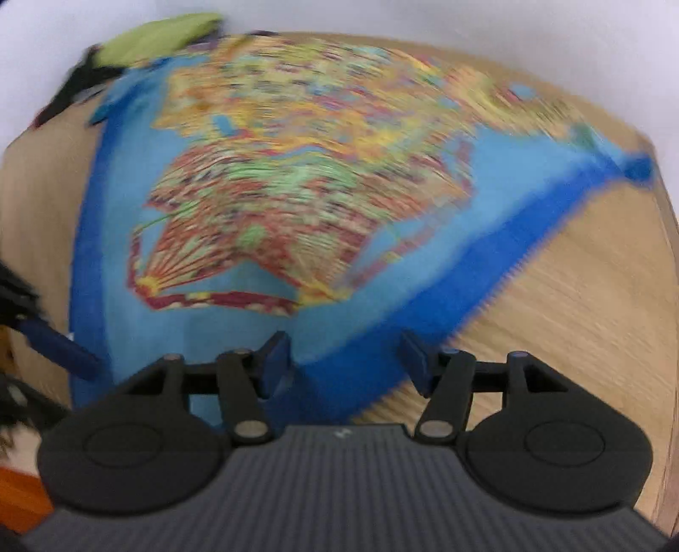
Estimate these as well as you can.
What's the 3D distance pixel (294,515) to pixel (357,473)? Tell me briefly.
Straight line: 1.4 cm.
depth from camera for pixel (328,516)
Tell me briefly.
The depth is 4.2 cm.
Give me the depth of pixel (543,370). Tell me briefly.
Approximately 7.9 cm.
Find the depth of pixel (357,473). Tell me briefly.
It's 4.9 cm away.
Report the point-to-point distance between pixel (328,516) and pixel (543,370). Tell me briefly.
I get 7.3 cm.
